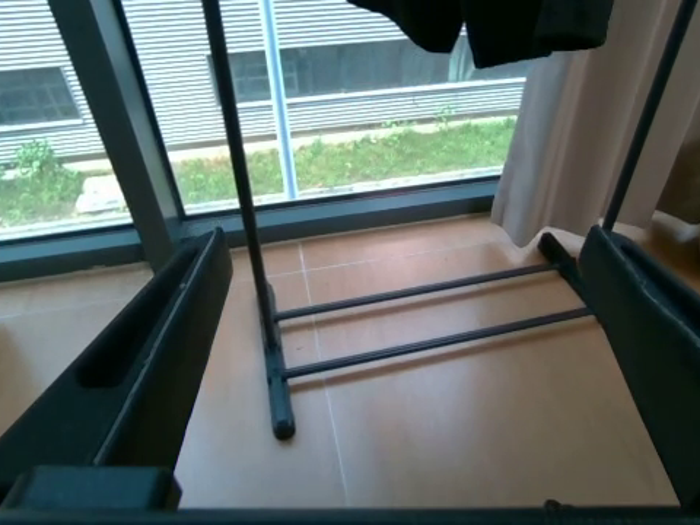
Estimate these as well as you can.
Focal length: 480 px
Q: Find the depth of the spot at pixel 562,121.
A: It's 106.4 centimetres away.
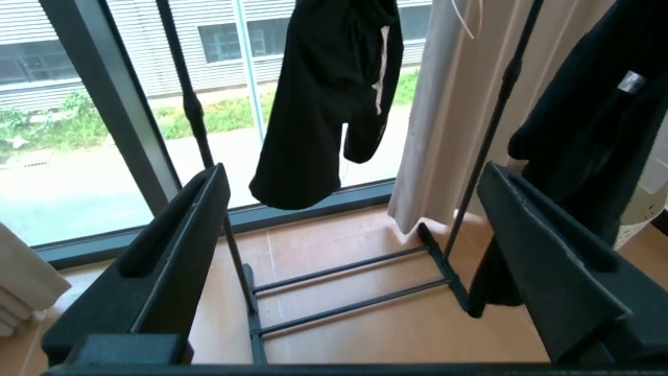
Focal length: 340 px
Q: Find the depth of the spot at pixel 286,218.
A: It's 150.4 centimetres away.
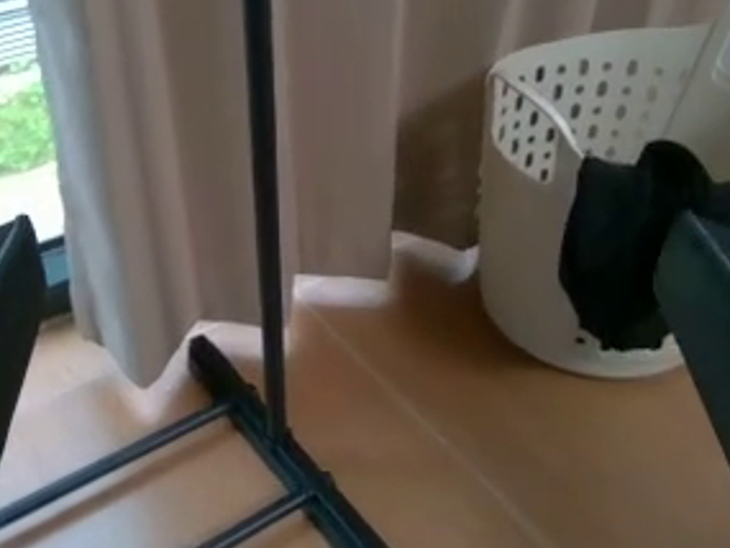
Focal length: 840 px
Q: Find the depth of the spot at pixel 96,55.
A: It's 77.0 centimetres away.
